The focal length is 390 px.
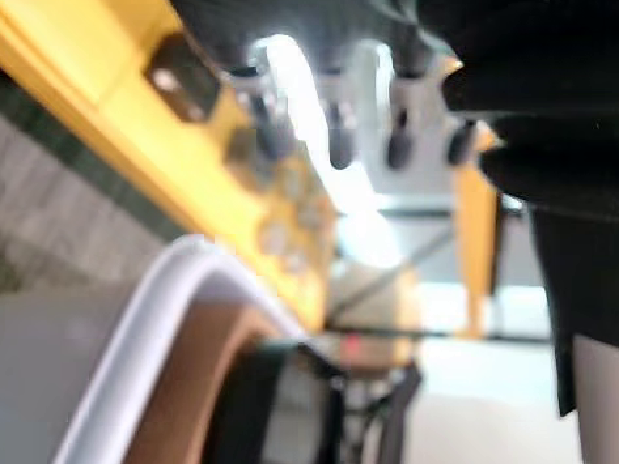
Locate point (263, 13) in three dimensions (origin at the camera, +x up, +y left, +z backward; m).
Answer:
(0.046, 0.009, -0.087)

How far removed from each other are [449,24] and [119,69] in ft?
1.894

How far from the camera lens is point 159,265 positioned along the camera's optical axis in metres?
0.285

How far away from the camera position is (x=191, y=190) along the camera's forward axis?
682mm

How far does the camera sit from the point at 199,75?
2.035ft

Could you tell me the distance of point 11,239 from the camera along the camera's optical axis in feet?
2.053

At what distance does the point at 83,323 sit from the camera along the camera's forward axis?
0.953ft

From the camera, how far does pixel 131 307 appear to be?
0.879ft

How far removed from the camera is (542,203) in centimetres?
6.9

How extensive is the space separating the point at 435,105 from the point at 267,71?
4.4cm

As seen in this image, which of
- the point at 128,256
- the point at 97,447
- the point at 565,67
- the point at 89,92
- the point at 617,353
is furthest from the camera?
the point at 128,256

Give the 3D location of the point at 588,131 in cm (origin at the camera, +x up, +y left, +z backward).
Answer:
(1.6, -4.5, -5.9)

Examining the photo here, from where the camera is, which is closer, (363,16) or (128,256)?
(363,16)

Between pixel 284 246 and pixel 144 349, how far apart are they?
2.360 feet

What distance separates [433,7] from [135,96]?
0.585 m

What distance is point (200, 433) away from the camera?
259 mm

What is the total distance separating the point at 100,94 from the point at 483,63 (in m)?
0.556

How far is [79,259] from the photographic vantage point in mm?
729

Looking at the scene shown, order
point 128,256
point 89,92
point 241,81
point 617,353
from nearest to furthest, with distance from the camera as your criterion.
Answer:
point 617,353 → point 241,81 → point 89,92 → point 128,256

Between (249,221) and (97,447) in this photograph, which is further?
(249,221)

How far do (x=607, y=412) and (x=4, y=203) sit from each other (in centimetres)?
73.9

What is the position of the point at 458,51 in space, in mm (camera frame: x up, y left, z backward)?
(31, -26, -66)

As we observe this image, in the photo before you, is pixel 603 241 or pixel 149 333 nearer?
pixel 603 241
